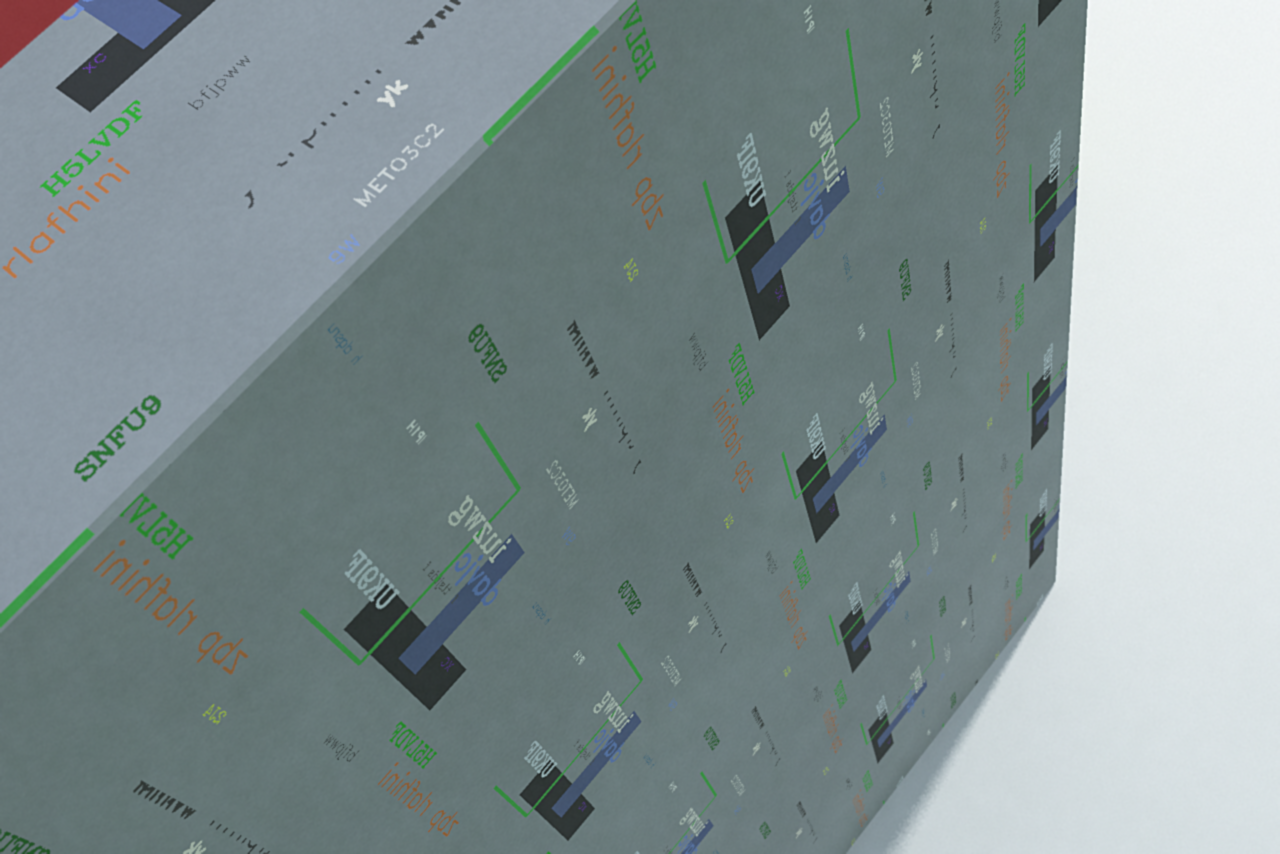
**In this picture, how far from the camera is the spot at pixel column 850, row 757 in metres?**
0.340 m

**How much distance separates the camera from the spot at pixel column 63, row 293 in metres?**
0.137 m

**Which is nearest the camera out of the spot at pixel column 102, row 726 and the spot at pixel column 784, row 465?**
the spot at pixel column 102, row 726

